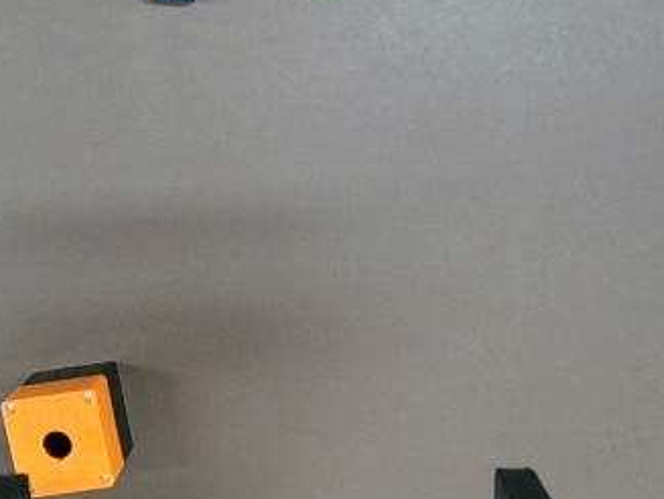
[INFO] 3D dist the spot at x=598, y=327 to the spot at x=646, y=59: 21cm
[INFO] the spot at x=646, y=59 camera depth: 60cm
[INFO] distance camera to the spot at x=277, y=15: 59cm
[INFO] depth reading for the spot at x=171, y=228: 62cm
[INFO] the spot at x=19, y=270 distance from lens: 62cm
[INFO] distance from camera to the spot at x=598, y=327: 64cm
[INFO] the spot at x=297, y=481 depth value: 66cm
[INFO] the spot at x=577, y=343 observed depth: 64cm
